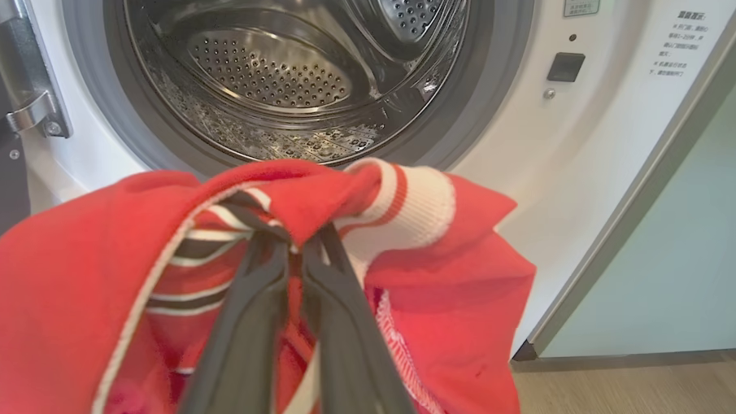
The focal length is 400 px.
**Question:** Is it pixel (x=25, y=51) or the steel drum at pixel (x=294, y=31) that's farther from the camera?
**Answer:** the steel drum at pixel (x=294, y=31)

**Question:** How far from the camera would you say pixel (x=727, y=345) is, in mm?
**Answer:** 666 millimeters

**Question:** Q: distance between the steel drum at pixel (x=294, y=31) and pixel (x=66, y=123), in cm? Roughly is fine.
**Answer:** 44 centimeters

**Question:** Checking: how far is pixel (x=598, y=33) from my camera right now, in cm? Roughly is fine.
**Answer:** 30 centimeters

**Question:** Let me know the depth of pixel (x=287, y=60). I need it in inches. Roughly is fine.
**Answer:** 26 inches

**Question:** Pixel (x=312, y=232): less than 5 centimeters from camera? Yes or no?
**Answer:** no

